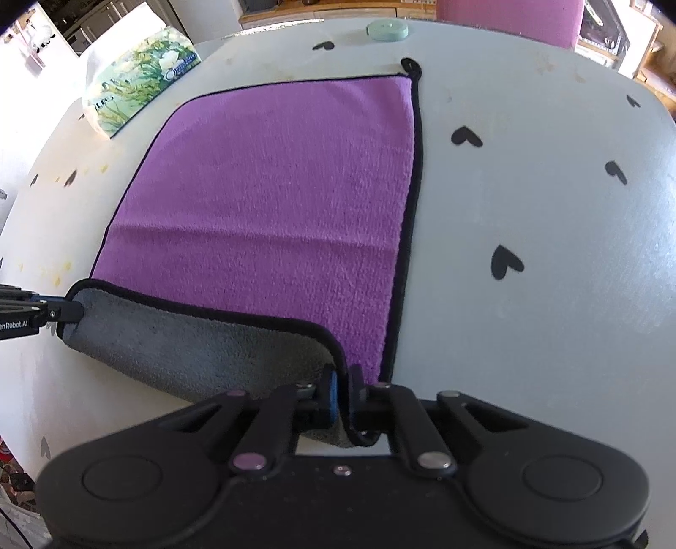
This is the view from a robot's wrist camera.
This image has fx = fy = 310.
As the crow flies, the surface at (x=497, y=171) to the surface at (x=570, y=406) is 0.180 m.
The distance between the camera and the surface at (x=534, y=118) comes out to 0.224 m.
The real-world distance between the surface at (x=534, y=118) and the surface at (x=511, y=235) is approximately 0.143 m.
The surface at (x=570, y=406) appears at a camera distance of 0.156 m.
